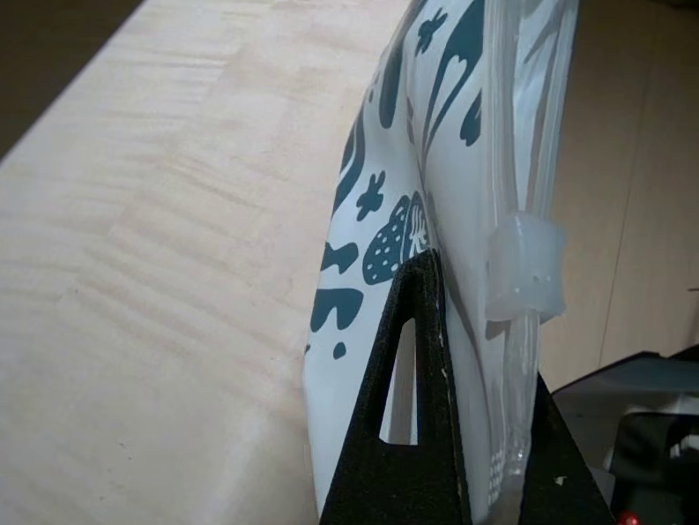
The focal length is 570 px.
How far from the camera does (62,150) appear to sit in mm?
293

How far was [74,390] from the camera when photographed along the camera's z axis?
0.713 ft

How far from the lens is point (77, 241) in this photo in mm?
258

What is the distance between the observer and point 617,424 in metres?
0.673

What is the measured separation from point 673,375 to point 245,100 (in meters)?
0.631

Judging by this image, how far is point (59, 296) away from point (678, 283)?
1051 millimetres

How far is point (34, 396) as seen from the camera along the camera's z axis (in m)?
0.219

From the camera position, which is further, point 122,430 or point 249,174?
point 249,174

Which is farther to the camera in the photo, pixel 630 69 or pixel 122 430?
pixel 630 69

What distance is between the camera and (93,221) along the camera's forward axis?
10.36 inches

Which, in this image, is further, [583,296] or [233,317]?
[583,296]

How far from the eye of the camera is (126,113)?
301mm

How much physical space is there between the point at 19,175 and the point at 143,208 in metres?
0.073

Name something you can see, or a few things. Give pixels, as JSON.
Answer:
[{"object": "clear slider", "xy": [524, 266]}, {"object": "bag", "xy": [434, 142]}]

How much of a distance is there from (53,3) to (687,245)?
106.9 centimetres

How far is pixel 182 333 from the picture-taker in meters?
0.224

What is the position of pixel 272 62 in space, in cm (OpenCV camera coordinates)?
(-3.9, -10.4, 30.7)

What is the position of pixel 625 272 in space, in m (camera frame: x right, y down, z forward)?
(0.516, 0.018, 1.036)
